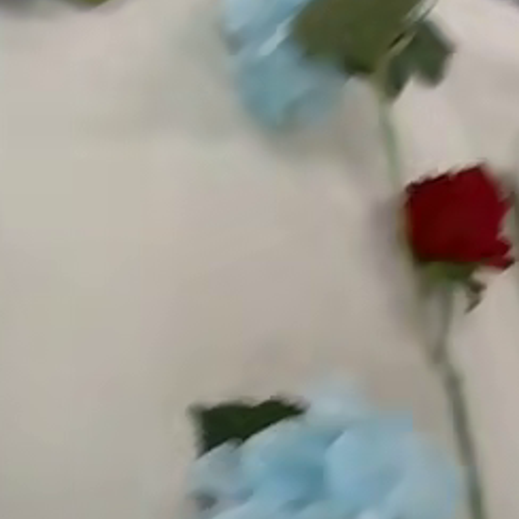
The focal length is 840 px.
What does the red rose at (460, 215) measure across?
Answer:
6.6 centimeters
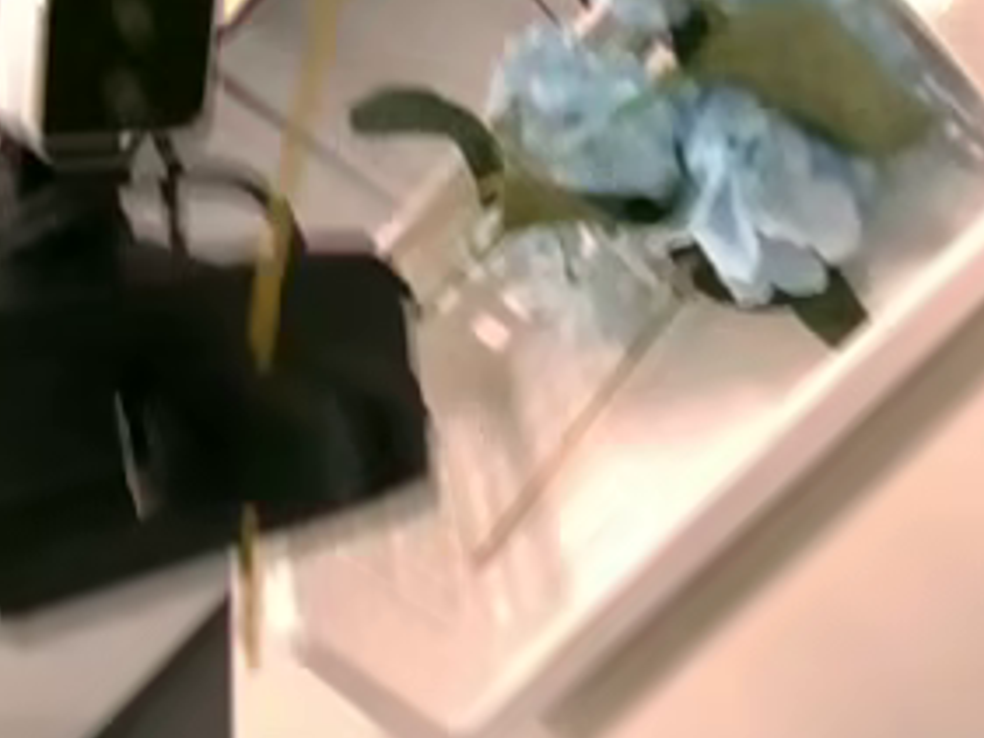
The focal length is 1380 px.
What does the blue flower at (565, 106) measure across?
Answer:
6.5 centimeters
